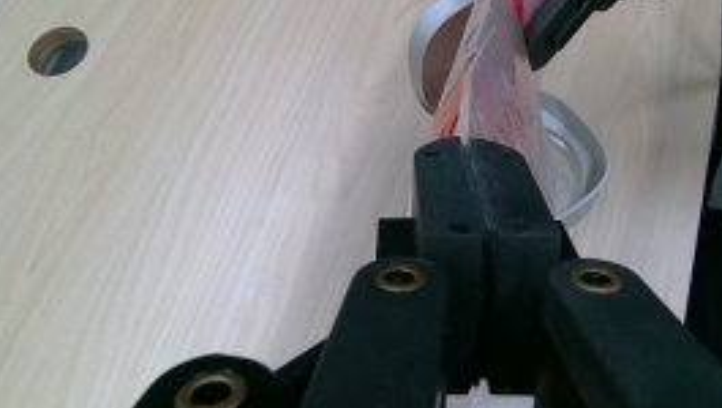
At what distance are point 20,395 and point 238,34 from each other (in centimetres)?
30.0

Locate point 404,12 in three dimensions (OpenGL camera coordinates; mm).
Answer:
(37, 159, -484)

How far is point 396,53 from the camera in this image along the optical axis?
0.47 meters

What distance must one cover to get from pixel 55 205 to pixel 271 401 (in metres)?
0.44

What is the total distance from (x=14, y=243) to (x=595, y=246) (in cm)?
40.5

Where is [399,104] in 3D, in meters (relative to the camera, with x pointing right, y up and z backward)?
(0.030, 0.076, -0.450)

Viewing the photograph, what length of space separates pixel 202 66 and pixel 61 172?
0.13 meters

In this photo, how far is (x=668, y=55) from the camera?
1.431 ft

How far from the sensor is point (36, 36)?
1.702 ft

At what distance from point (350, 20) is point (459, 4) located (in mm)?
243

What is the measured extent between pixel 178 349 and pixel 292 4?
0.29 metres

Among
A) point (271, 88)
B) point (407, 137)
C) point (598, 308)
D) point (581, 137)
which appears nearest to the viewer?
point (598, 308)

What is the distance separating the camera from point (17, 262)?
0.44 metres

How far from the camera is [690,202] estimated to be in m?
0.39

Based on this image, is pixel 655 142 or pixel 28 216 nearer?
pixel 655 142

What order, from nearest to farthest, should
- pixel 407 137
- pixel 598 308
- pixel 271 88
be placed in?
pixel 598 308 → pixel 407 137 → pixel 271 88

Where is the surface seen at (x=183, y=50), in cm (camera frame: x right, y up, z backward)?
(-14.2, 12.5, -49.4)

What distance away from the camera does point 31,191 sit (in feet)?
1.51

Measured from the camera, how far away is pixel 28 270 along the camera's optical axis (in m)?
0.43

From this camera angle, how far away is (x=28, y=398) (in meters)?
0.40

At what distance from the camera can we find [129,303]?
0.42m

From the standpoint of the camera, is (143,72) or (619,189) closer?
(619,189)

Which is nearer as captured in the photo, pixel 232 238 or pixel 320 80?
pixel 232 238
